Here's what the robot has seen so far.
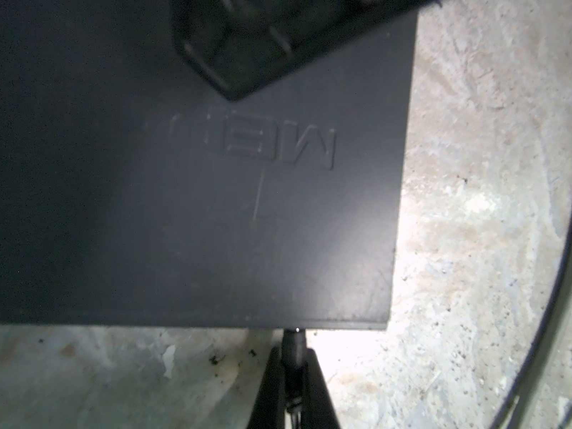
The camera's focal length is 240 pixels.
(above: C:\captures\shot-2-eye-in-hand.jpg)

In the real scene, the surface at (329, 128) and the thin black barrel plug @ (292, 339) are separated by 0.067 metres, point to point.
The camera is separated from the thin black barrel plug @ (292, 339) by 0.079 metres.
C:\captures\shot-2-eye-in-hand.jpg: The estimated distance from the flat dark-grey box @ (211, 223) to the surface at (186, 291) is 0.020 metres.
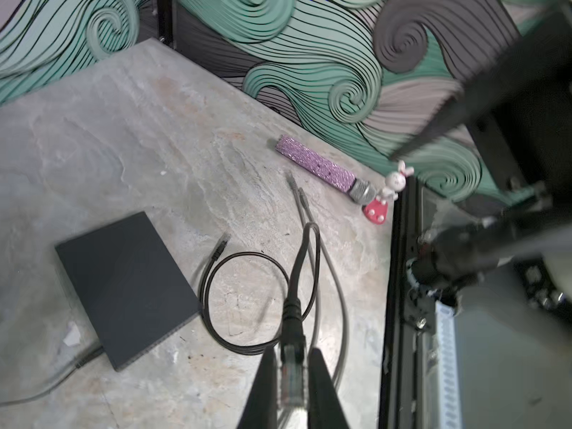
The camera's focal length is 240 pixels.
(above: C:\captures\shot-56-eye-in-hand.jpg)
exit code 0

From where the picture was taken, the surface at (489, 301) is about 0.526 metres away.
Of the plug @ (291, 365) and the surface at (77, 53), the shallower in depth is the plug @ (291, 365).
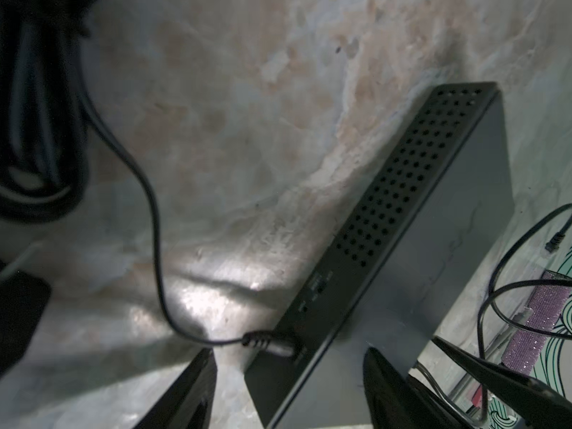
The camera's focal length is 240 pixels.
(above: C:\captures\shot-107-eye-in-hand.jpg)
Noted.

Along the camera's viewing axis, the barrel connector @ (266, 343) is 0.093 metres out.
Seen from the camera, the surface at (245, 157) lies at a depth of 0.080 metres.
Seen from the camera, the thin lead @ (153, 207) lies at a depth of 0.070 metres.
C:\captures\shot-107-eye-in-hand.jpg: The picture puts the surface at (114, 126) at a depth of 0.060 metres.
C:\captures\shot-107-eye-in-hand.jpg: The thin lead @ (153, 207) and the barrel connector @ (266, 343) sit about 0.062 metres from each other.
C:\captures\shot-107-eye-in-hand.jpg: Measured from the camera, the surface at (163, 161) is 0.068 metres away.
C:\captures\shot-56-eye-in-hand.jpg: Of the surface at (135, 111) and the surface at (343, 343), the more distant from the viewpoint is the surface at (135, 111).
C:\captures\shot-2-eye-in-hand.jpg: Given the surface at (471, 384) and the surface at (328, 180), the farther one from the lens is the surface at (471, 384).
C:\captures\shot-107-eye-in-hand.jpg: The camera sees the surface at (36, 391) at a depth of 0.071 metres.
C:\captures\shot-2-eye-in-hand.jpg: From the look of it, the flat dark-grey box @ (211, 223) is 0.073 metres from the camera.
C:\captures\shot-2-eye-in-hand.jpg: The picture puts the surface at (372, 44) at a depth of 0.085 metres.
